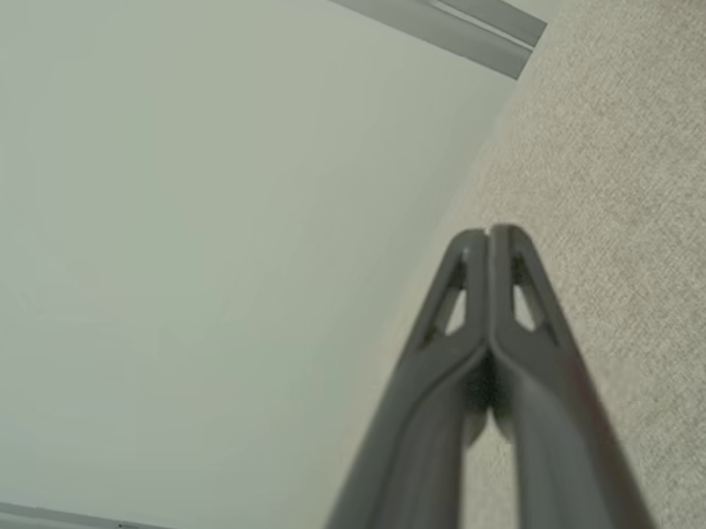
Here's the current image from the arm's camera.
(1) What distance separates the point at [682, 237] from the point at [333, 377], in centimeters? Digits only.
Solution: 84.5
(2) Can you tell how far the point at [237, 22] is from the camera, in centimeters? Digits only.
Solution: 70.2
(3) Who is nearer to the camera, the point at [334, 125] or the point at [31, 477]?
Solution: point at [334, 125]
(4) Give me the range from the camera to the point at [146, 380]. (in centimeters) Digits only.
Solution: 103.0
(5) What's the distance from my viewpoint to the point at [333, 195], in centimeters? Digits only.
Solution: 83.0
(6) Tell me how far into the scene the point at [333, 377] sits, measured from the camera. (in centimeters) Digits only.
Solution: 102.6
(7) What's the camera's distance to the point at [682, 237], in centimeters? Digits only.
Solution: 21.0
